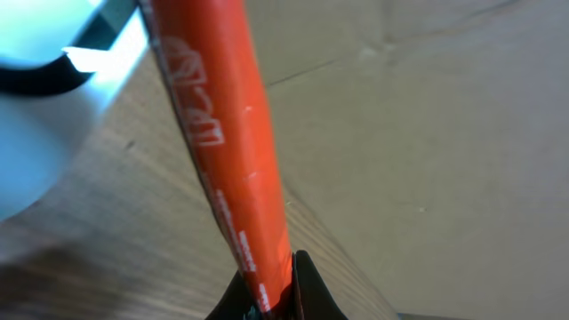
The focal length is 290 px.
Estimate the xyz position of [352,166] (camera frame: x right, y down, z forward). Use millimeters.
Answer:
(63, 7, 258)

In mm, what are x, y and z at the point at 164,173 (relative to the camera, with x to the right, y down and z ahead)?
(-64, 8, 155)

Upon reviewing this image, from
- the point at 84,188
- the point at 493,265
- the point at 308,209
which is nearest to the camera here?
the point at 84,188

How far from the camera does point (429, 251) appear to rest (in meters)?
0.362

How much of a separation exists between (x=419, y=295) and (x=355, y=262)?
19.4 centimetres

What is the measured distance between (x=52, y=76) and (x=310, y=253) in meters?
0.266

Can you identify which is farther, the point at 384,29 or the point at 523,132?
the point at 523,132

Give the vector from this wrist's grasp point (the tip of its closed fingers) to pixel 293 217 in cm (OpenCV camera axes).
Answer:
(1.1, 2.0, 17.4)

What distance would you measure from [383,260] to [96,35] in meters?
0.432

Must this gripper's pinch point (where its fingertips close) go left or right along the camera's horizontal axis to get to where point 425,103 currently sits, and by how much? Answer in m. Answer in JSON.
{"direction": "right", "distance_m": 0.096}

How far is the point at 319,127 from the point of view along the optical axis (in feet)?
0.749

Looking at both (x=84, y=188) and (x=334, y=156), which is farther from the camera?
(x=334, y=156)

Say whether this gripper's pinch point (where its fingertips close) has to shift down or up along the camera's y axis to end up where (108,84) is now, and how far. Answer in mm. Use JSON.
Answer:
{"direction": "up", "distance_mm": 53}

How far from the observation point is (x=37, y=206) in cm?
10.5

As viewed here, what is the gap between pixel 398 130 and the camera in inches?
8.45

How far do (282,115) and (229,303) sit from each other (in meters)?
0.178

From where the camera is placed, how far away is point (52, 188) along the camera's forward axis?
10.9 centimetres

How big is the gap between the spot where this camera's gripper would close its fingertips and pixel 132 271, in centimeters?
7.9

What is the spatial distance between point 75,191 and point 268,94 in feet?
0.444

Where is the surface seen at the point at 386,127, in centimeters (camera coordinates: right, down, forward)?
(7.8, -2.3, 21.5)

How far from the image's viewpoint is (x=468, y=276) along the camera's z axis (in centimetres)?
40.1

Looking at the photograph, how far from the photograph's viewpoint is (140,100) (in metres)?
0.150

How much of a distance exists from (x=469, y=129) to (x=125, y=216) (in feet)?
0.725

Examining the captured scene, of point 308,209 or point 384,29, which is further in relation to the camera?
point 308,209

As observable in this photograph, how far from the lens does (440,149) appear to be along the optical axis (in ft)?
0.728

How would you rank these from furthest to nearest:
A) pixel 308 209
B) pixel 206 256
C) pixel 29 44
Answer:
pixel 308 209, pixel 206 256, pixel 29 44

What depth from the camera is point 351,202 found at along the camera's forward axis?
307 mm
